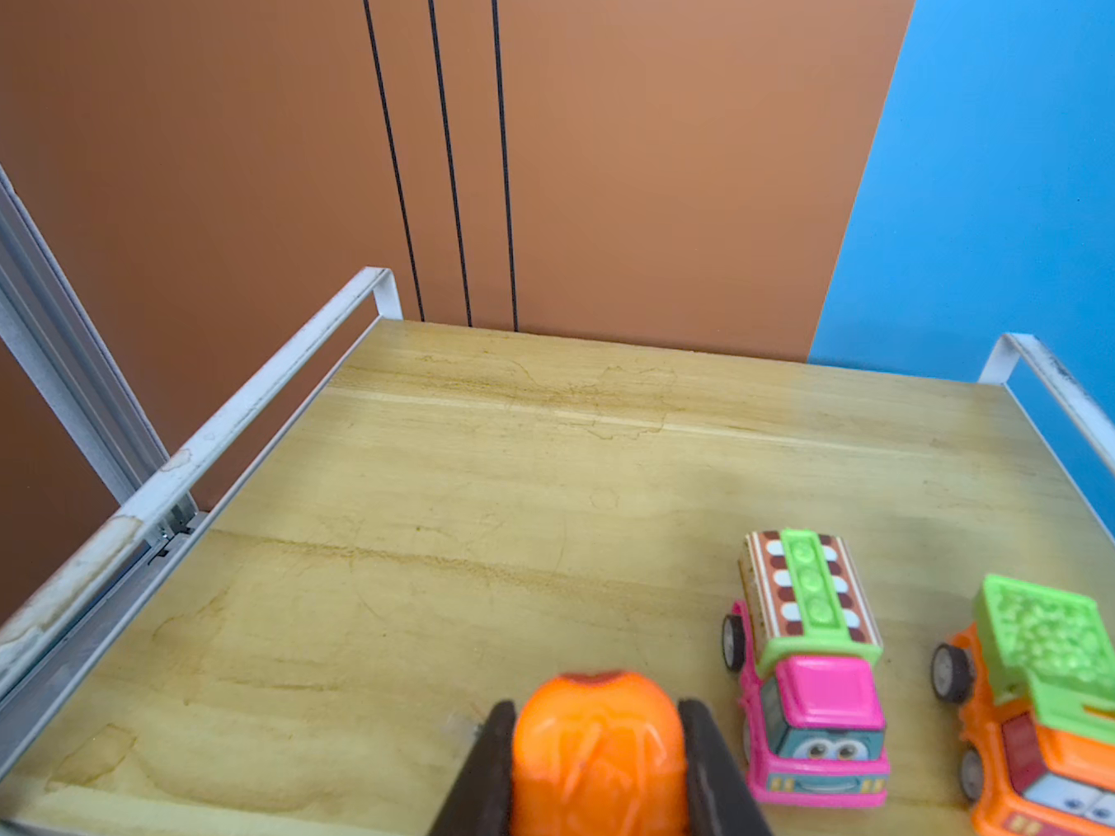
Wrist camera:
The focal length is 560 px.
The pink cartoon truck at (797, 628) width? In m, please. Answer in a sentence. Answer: It's about 0.029m across.
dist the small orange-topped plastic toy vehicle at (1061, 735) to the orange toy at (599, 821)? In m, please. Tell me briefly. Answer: Roughly 0.101m.
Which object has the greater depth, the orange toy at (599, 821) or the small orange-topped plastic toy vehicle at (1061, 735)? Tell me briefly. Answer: The small orange-topped plastic toy vehicle, by depth.
